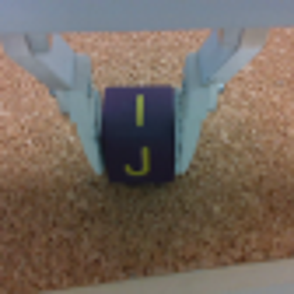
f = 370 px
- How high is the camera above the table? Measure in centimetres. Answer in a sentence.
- It's 17.2 cm up.
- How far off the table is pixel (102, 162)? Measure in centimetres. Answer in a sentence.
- It's 1.6 cm up.
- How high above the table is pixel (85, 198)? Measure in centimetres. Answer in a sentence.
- It's 0.0 cm up.
